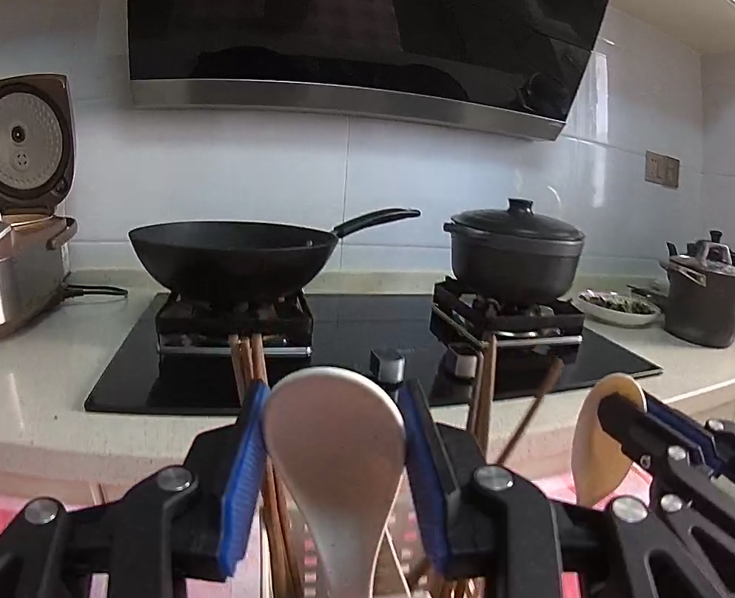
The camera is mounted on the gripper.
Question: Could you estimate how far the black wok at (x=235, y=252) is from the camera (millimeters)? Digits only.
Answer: 519

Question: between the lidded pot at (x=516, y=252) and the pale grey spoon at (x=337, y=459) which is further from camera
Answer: lidded pot

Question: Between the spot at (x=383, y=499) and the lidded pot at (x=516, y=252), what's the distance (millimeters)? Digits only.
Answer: 596

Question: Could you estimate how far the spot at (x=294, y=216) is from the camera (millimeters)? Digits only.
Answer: 930

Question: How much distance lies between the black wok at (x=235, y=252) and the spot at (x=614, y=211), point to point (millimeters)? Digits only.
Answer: 1074

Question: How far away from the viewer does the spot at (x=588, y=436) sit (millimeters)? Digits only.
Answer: 195

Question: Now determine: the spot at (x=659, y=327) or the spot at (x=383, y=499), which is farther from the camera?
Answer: spot at (x=659, y=327)

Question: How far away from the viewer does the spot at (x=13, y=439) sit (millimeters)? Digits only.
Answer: 330

